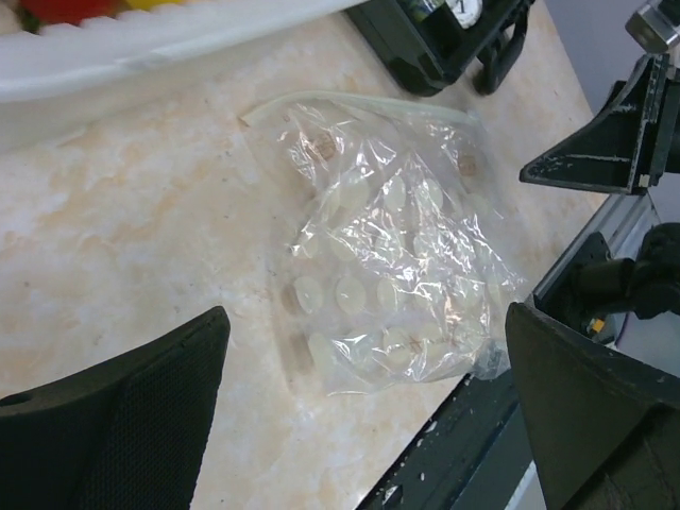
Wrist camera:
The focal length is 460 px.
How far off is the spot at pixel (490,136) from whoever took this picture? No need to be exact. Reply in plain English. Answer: Maybe 50 cm.
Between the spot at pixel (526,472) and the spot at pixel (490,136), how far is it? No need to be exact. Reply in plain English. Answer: Close to 35 cm.
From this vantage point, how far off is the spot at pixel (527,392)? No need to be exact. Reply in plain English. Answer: Approximately 12 cm.
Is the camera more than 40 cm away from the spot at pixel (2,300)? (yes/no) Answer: no
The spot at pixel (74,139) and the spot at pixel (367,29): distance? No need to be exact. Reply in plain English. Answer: About 26 cm.
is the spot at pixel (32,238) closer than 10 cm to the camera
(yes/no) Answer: no
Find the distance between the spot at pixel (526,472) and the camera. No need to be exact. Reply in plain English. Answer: Around 44 cm.
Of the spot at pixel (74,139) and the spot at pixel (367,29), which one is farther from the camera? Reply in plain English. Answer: I'd go with the spot at pixel (367,29).
